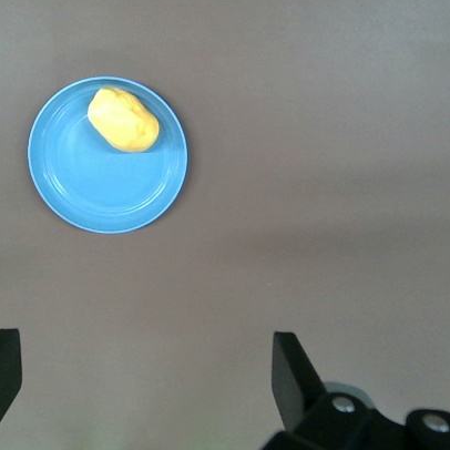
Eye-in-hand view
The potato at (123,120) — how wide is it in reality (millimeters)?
62 millimeters

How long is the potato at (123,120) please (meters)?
0.088 meters

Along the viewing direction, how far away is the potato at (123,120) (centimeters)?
49.9 centimeters

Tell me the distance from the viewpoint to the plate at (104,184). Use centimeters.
56.3 centimeters

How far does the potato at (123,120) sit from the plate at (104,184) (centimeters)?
10.3 centimeters

